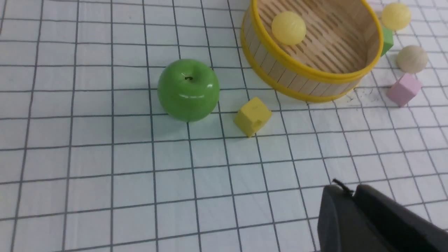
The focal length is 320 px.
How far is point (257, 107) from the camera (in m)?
0.44
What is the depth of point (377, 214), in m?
0.10
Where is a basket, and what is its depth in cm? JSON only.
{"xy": [304, 75], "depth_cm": 44.3}
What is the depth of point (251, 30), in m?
0.48
